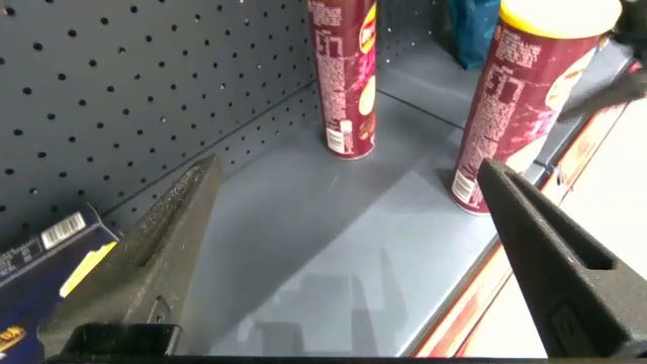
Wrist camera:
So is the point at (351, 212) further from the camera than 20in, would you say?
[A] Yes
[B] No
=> B
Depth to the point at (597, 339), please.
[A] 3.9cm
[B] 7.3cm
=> B
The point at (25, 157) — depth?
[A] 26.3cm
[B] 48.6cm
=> A
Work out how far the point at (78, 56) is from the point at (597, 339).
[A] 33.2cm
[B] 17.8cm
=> A
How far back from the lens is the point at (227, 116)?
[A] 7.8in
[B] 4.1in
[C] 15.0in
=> C
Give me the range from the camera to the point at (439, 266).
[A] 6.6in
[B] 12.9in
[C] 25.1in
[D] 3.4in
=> B
